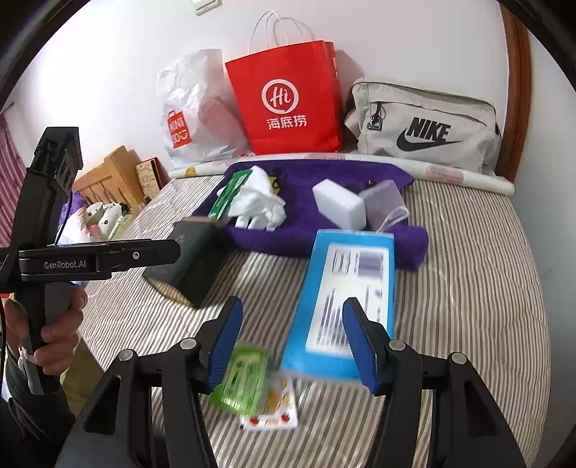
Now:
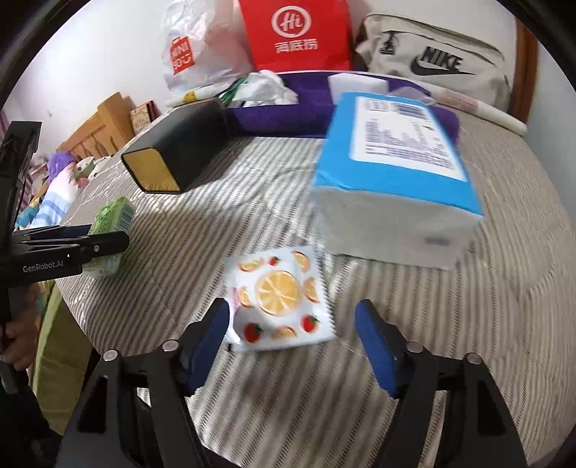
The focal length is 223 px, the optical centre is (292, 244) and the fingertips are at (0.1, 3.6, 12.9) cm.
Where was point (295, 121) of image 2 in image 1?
[280, 248]
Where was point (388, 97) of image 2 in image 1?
[358, 237]
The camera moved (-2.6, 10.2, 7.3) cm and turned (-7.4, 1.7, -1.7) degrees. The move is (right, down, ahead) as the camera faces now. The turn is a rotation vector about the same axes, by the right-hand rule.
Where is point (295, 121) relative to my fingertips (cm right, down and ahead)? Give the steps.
Match in image 1: (280, 248)
Lens distortion: too large to triangulate
Depth ≈ 22.2 cm
Right of the camera ≈ 0.2 cm
Down from the camera ≈ -13.9 cm
Offset = (right, down, depth) − fingertips = (0.2, -13.9, 22.2) − (0.1, 3.6, 12.9) = (0.1, -17.5, 9.3) cm
Is that point where the fingertips would close? no
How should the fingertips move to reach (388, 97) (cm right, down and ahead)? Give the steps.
Match in image 1: (358, 237)
Lens distortion: too large to triangulate
Depth ≈ 15.9 cm
Right of the camera ≈ 8.9 cm
Down from the camera ≈ -13.7 cm
Offset = (right, down, depth) − fingertips = (8.9, -13.7, 15.9) − (0.1, 3.6, 12.9) = (8.8, -17.3, 3.0) cm
Is that point where the fingertips would close? no
